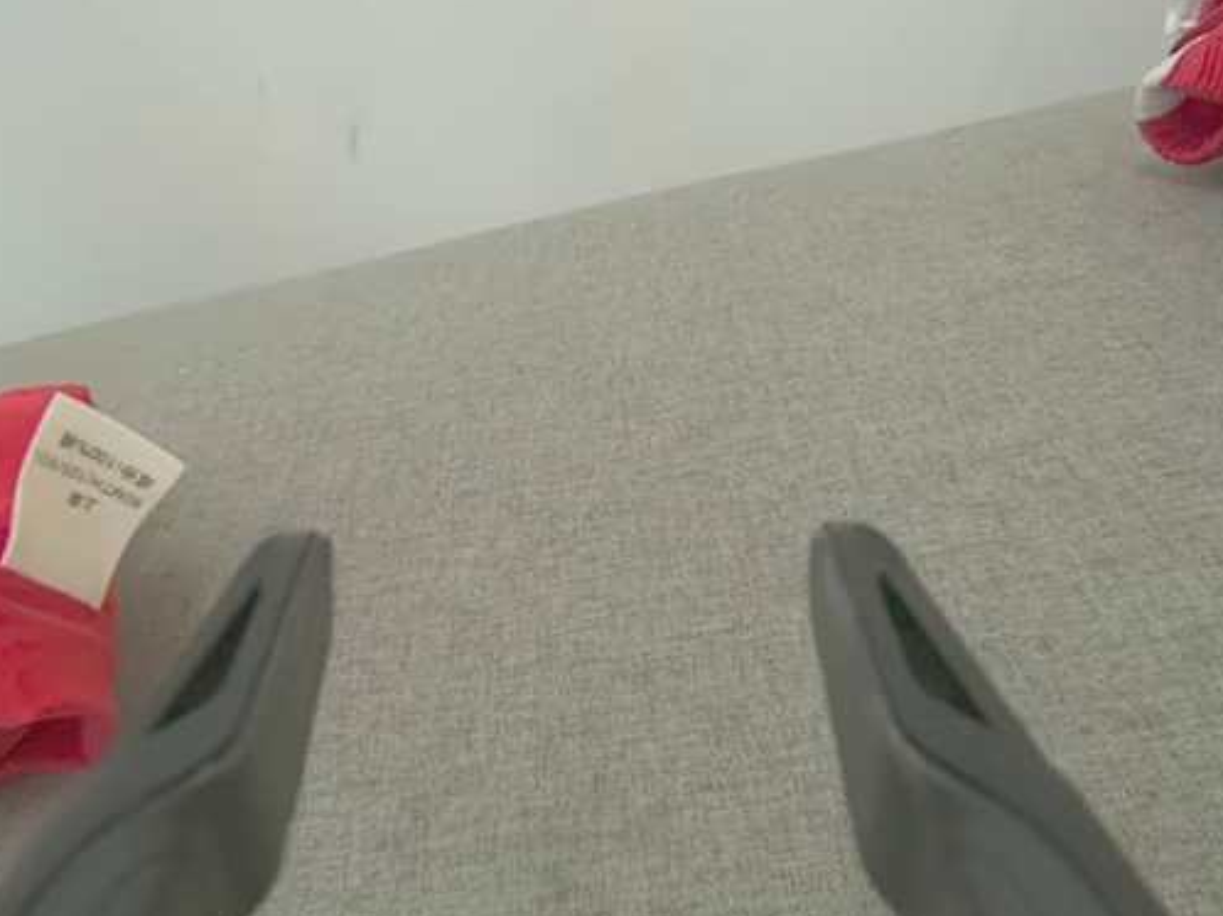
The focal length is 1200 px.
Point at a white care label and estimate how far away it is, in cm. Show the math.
Pixel: (92, 485)
Opposite edges: (42, 584), (122, 423)
Size in pixels = sqrt((122 - 42)**2 + (584 - 423)**2) = 180 px
Actual size ~ 3.2 cm
Depth = focal length * actual size / size in pixels = 1200 * 3.2 / 180 = 21.3 cm
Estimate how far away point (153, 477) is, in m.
0.221
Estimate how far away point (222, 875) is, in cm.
8.6
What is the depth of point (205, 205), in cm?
59.9
